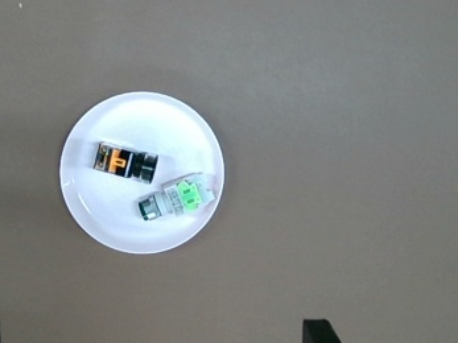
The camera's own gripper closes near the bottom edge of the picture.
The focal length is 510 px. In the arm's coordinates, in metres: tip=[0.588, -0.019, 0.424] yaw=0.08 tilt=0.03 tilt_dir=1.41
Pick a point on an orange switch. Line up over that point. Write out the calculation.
Orange switch: pixel (126, 162)
Spot straight below the gripper: (169, 166)
Gap right in the picture ≈ -0.048 m
Gap up in the picture ≈ 0.006 m
Picture right, in the arm's axes = (cos(yaw), sin(yaw)) = (cos(0.08), sin(0.08)) = (0.997, 0.080)
Picture up, in the arm's axes = (-sin(yaw), cos(yaw)) = (-0.080, 0.997)
Move = gap right × picture right + gap up × picture up = -0.048 × (0.997, 0.080) + 0.006 × (-0.080, 0.997) = (-0.048, 0.002) m
Goal = tip + move = (0.588, -0.019) + (-0.048, 0.002) = (0.540, -0.017) m
Length of the move = √((-0.048)² + 0.002²) = 0.048 m
Lined up before the move (within 0.02 m)? 0.048 ≥ 0.02, so no
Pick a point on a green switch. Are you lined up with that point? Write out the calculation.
Green switch: pixel (176, 202)
Spot straight below the gripper: (169, 166)
Gap right in the picture ≈ 0.007 m
Gap up in the picture ≈ -0.039 m
Picture right, in the arm's axes = (cos(yaw), sin(yaw)) = (cos(0.08), sin(0.08)) = (0.997, 0.080)
Picture up, in the arm's axes = (-sin(yaw), cos(yaw)) = (-0.080, 0.997)
Move = gap right × picture right + gap up × picture up = 0.007 × (0.997, 0.080) + (-0.039) × (-0.080, 0.997) = (0.010, -0.038) m
Goal = tip + move = (0.588, -0.019) + (0.010, -0.038) = (0.598, -0.057) m
Length of the move = √(0.010² + (-0.038)²) = 0.039 m
Lined up (within 0.02 m)? 0.039 ≥ 0.02, so no
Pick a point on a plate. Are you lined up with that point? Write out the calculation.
Plate: pixel (83, 209)
Spot straight below the gripper: (169, 166)
Gap right in the picture ≈ -0.098 m
Gap up in the picture ≈ -0.047 m
Picture right, in the arm's axes = (cos(yaw), sin(yaw)) = (cos(0.08), sin(0.08)) = (0.997, 0.080)
Picture up, in the arm's axes = (-sin(yaw), cos(yaw)) = (-0.080, 0.997)
Move = gap right × picture right + gap up × picture up = -0.098 × (0.997, 0.080) + (-0.047) × (-0.080, 0.997) = (-0.094, -0.055) m
Goal = tip + move = (0.588, -0.019) + (-0.094, -0.055) = (0.494, -0.074) m
Length of the move = √((-0.094)² + (-0.055)²) = 0.109 m
Lined up (within 0.02 m)? 0.109 ≥ 0.02, so no
